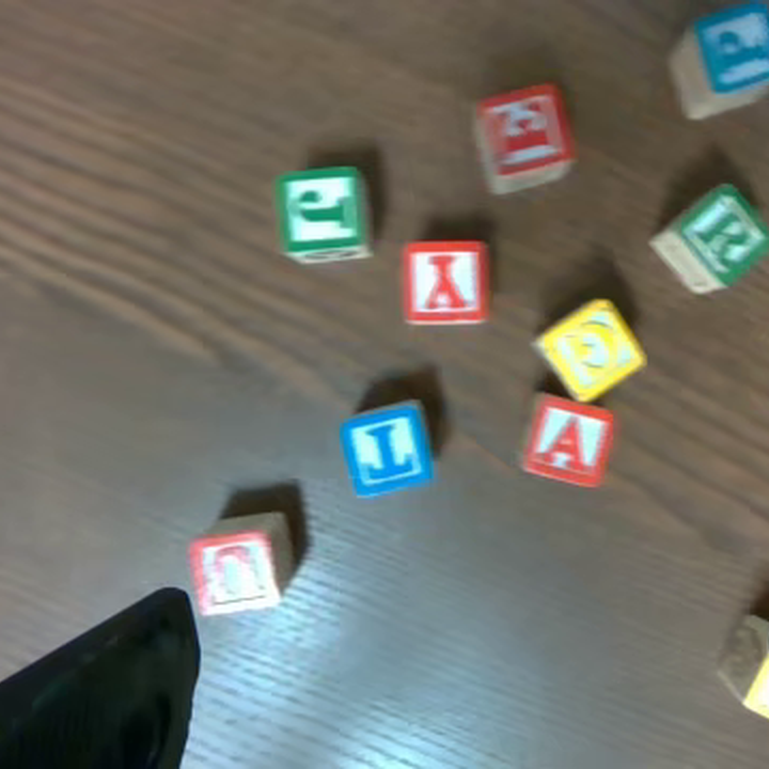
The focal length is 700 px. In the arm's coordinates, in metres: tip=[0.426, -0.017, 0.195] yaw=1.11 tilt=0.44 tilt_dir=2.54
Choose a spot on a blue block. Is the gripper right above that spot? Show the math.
Blue block: at (387, 456)
Spot straight below the gripper: (447, 452)
Error right in the image ≈ -0.023 m
Error up in the image ≈ 0.002 m
Image right, in the arm's axes = (cos(yaw), sin(yaw)) = (cos(1.11), sin(1.11)) = (0.445, 0.896)
Image up, in the arm's axes = (-sin(yaw), cos(yaw)) = (-0.896, 0.445)
Move = error right * image right + error up * image up = -0.023 * (0.445, 0.896) + 0.002 * (-0.896, 0.445) = (-0.012, -0.020) m
Goal = tip + move = (0.426, -0.017) + (-0.012, -0.020) = (0.414, -0.037) m
Length of the move = sqrt((-0.012)^2 + (-0.020)^2) = 0.023 m
Lined up (within 0.02 m)? 0.023 >= 0.02, so no
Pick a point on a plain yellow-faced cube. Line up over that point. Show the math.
Plain yellow-faced cube: at (588, 344)
Spot straight below the gripper: (447, 452)
Error right in the image ≈ 0.052 m
Error up in the image ≈ 0.045 m
Image right, in the arm's axes = (cos(yaw), sin(yaw)) = (cos(1.11), sin(1.11)) = (0.445, 0.896)
Image up, in the arm's axes = (-sin(yaw), cos(yaw)) = (-0.896, 0.445)
Move = error right * image right + error up * image up = 0.052 * (0.445, 0.896) + 0.045 * (-0.896, 0.445) = (-0.017, 0.067) m
Goal = tip + move = (0.426, -0.017) + (-0.017, 0.067) = (0.409, 0.050) m
Length of the move = sqrt((-0.017)^2 + 0.067^2) = 0.069 m
Already lined up (within 0.02 m)? 0.069 >= 0.02, so no
